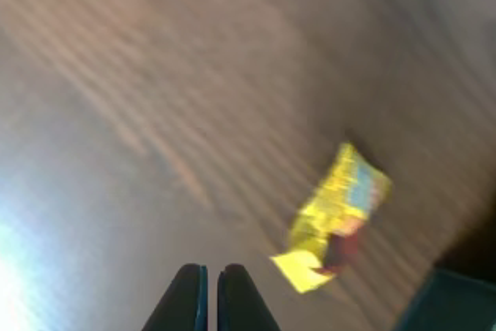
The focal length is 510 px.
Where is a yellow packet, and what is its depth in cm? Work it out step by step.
Position in the image: (355, 188)
Edges: (293, 286), (370, 165)
Apparent span = √((370 − 293)² + (286 − 165)²) = 143 px
True span ≈ 9.8 cm
Distance from the camera = focal length × true span ÷ apparent span = 510 × 9.8 ÷ 143 = 35.0 cm
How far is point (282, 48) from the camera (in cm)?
37.9
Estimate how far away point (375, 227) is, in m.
0.373
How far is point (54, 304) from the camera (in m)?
0.334
